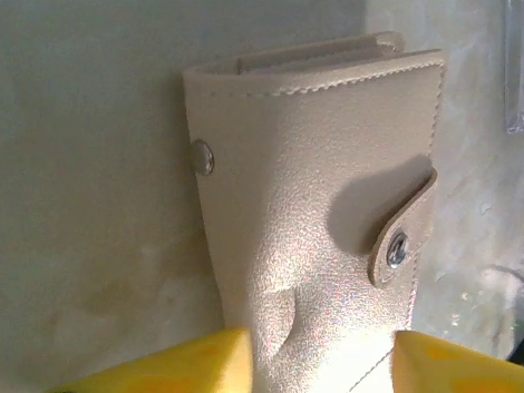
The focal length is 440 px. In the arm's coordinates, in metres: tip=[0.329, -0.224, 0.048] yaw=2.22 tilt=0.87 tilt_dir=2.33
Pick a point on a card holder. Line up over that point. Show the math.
Card holder: at (313, 210)
Spot straight below the gripper: (281, 328)
Offset right in the image ≈ 0.008 m
Offset up in the image ≈ 0.028 m
Image right, in the arm's axes = (cos(yaw), sin(yaw)) = (cos(2.22), sin(2.22)) = (-0.605, 0.797)
Image up, in the arm's axes = (-sin(yaw), cos(yaw)) = (-0.797, -0.605)
Move = offset right * image right + offset up * image up = 0.008 * (-0.605, 0.797) + 0.028 * (-0.797, -0.605) = (-0.027, -0.011) m
New position = tip + move = (0.329, -0.224) + (-0.027, -0.011) = (0.302, -0.235) m
Length of the move = sqrt((-0.027)^2 + (-0.011)^2) = 0.029 m
Lined up before moving (within 0.02 m)? 0.029 >= 0.02, so no
